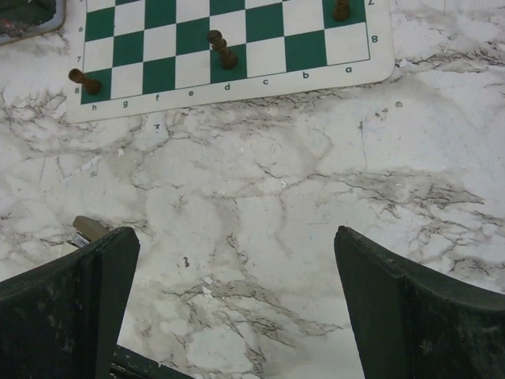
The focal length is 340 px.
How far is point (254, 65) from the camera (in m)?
0.325
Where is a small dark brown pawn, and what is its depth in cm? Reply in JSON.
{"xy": [76, 75], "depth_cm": 33.7}
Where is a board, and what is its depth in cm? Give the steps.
Position in the image: (145, 53)
Edges: (73, 61), (394, 61)
Size in the image = 394 − 73 = 321 px
Actual size ≈ 33.3 cm
Depth = focal length × actual size / size in the image = 340 × 33.3 / 321 = 35.3 cm
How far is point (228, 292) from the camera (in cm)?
30.0
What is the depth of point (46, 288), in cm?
8.4
